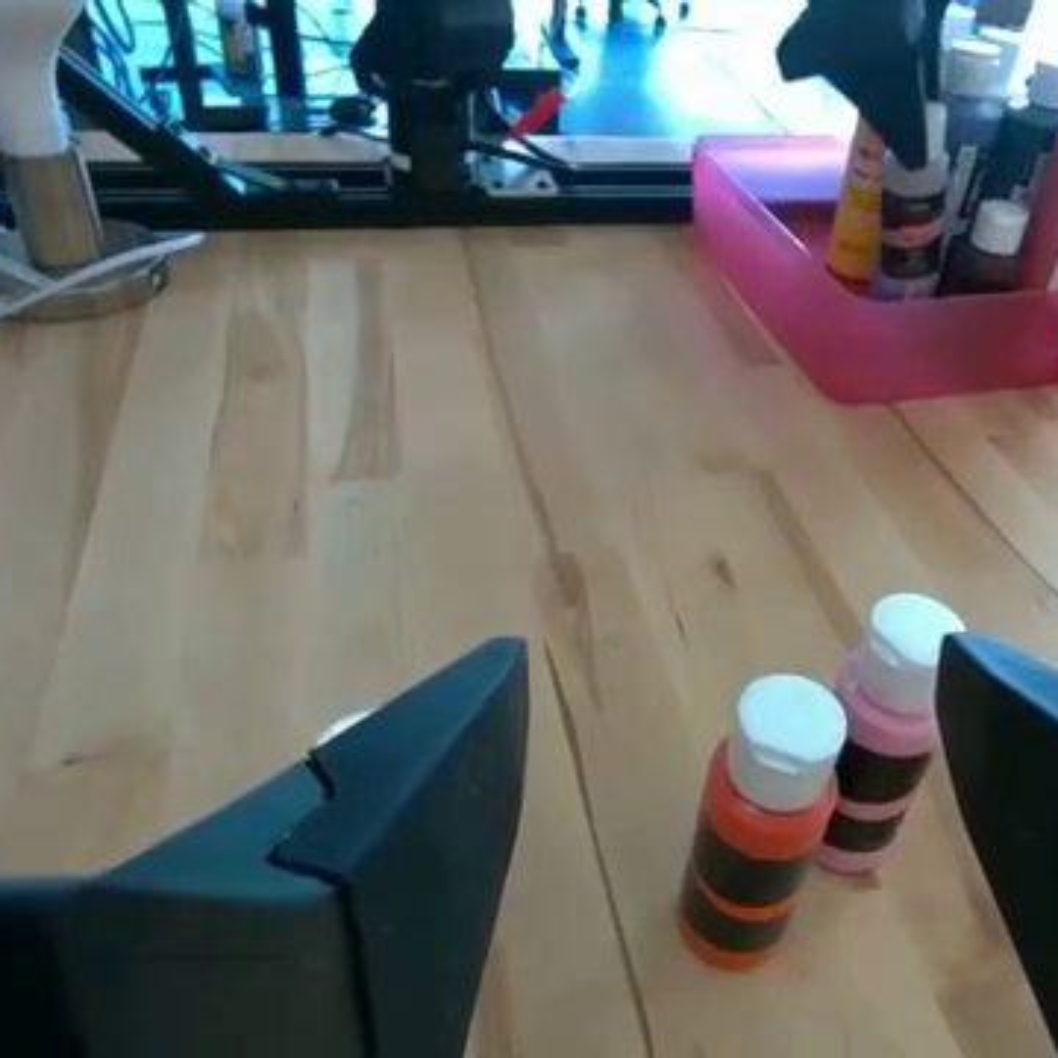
Would a rightward swipe starting at the large bottle near column 1033, row 127, as seen by the camera, head toward the orange-bodied bottle near column 765, row 818? no
Pick the item nearer the photo's left edge: the large bottle near column 1033, row 127 or the orange-bodied bottle near column 765, row 818? the orange-bodied bottle
Zoomed in at the top of this image and scrolling down, which of the orange-bodied bottle near column 765, row 818 or the large bottle near column 1033, row 127 comes into view first? the large bottle
After a quarter turn clockwise of the image, which of the large bottle near column 1033, row 127 or the pink-bodied bottle near column 889, row 674 lies closer to the left edge? the pink-bodied bottle
